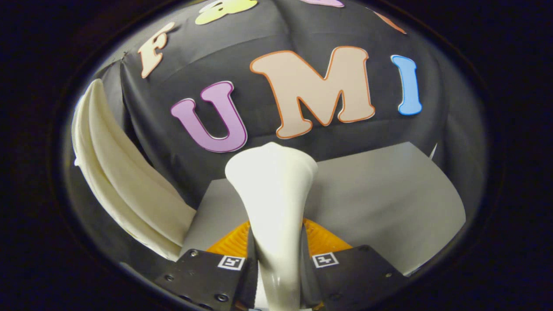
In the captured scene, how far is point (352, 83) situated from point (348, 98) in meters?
0.06

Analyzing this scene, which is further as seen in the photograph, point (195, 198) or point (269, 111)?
point (195, 198)

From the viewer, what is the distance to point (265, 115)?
40.6 centimetres

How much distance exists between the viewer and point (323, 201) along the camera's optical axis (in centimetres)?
24.4

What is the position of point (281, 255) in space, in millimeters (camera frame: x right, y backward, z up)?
(3, -84, -90)

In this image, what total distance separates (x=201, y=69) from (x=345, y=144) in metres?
0.56

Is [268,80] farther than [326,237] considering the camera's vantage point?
Yes

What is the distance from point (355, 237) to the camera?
15.4cm

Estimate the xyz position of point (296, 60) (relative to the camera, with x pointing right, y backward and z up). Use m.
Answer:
(0.049, -0.289, 0.289)

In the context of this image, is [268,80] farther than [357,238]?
Yes

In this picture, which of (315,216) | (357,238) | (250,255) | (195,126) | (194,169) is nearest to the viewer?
(250,255)

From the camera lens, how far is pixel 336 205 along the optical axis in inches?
8.87

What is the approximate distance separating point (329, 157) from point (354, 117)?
0.18 m

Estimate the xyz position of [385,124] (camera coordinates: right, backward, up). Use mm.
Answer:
(374, -369, 126)

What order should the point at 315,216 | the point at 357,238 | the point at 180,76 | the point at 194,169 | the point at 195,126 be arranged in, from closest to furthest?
the point at 357,238 < the point at 315,216 < the point at 180,76 < the point at 195,126 < the point at 194,169

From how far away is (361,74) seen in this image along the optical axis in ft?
0.92

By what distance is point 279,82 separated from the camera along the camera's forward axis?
335 millimetres

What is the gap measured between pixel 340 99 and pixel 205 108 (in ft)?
1.38

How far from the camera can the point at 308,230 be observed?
0.10 metres

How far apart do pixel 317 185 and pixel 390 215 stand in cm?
17.5

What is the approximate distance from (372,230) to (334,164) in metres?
0.22

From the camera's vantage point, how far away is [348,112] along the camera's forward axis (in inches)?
14.41

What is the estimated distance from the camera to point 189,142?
1.675ft
